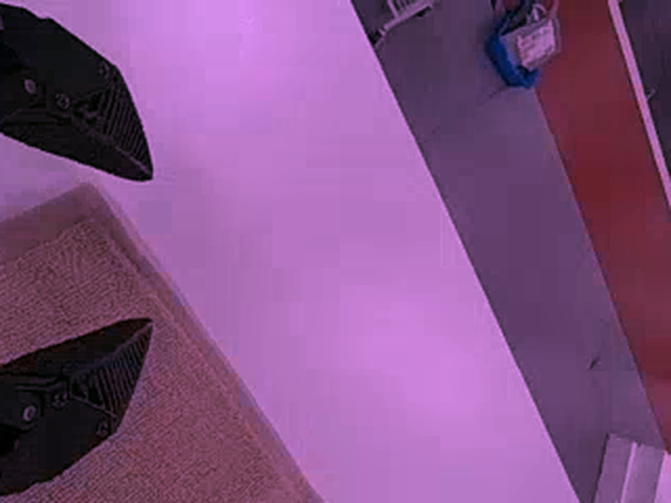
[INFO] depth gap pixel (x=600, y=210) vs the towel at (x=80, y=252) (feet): 6.3
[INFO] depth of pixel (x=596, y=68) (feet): 7.0
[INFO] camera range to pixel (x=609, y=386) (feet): 6.8
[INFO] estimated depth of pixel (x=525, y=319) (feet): 5.7
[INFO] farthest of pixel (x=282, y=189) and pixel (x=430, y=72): pixel (x=430, y=72)
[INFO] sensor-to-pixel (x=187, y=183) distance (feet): 0.7
